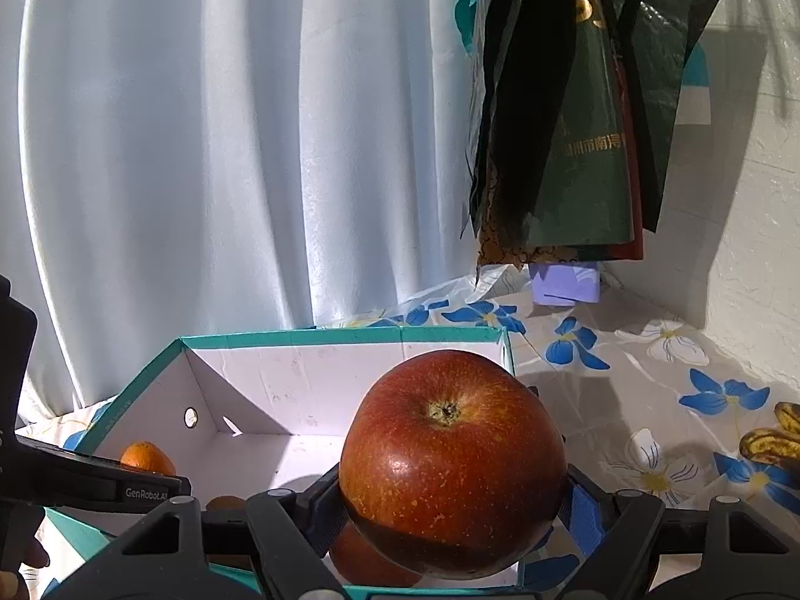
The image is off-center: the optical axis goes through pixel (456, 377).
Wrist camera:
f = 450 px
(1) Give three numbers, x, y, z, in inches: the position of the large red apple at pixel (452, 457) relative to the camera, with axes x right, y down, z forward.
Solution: 0.0, 0.8, 3.9
